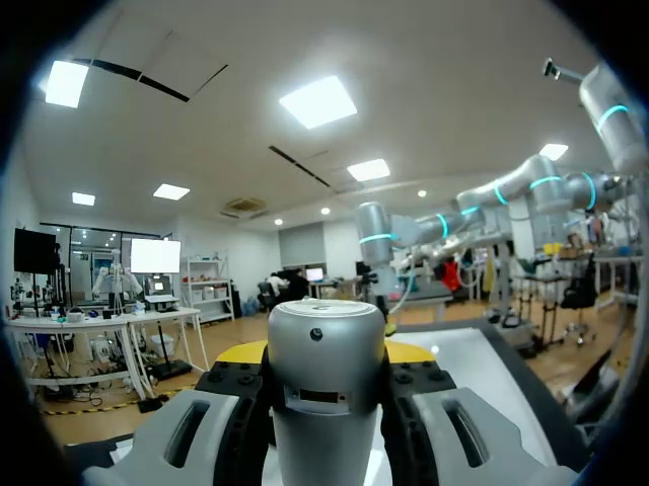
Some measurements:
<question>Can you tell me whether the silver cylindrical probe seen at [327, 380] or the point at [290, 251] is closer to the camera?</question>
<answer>The silver cylindrical probe seen at [327, 380] sits closer.</answer>
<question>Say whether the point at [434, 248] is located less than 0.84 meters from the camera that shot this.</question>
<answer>No.</answer>
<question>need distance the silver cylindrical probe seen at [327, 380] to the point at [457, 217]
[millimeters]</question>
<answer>approx 840 millimeters</answer>
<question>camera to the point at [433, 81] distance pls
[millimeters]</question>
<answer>I'd estimate 1395 millimeters.</answer>
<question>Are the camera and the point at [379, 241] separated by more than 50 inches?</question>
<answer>No.</answer>
